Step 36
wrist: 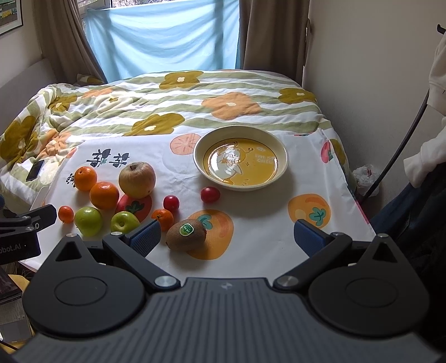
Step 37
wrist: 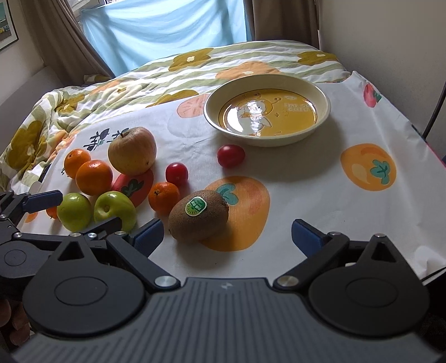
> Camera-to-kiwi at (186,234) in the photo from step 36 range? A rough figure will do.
The distance from the camera to the kiwi at (186,234) in the photo from step 36 is 12 inches.
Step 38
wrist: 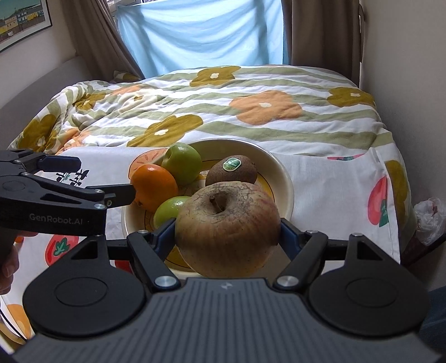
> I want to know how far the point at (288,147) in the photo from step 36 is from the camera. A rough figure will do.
The camera is separated from the point at (288,147) in the photo from step 36 by 20 inches.
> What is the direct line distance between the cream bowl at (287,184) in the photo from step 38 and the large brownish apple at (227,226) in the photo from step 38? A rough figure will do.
As the crow flies, the cream bowl at (287,184) in the photo from step 38 to the large brownish apple at (227,226) in the photo from step 38 is 5 inches.
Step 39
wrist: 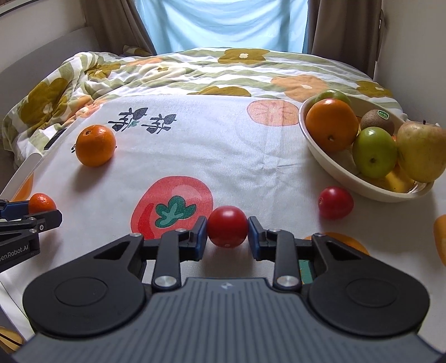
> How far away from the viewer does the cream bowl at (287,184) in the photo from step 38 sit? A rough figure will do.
The camera is separated from the cream bowl at (287,184) in the photo from step 38 by 9 inches.
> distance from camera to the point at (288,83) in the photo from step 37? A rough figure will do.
As far as I can tell, the point at (288,83) in the photo from step 37 is 14 inches from the camera.
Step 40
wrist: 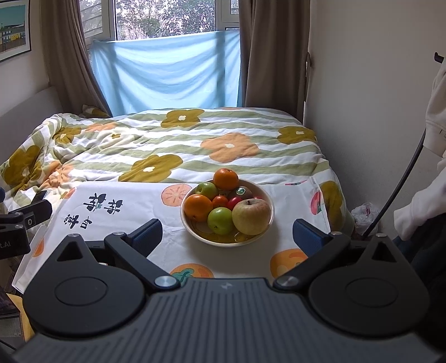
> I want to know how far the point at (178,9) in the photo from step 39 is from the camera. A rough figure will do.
The distance from the camera to the point at (178,9) in the photo from step 39 comes out to 46 inches.
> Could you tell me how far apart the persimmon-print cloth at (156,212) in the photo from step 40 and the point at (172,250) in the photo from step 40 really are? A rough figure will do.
The distance from the persimmon-print cloth at (156,212) in the photo from step 40 to the point at (172,250) in the photo from step 40 is 5 inches.
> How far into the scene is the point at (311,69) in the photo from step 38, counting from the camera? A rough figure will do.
Looking through the camera, the point at (311,69) in the photo from step 38 is about 40 inches away.
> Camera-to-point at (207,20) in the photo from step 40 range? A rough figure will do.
From the lens, the point at (207,20) in the photo from step 40 is about 52 inches away.
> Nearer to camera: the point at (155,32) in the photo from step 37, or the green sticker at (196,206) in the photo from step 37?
Depth-wise, of the point at (155,32) in the photo from step 37 and the green sticker at (196,206) in the photo from step 37, the nearer is the green sticker at (196,206) in the photo from step 37.
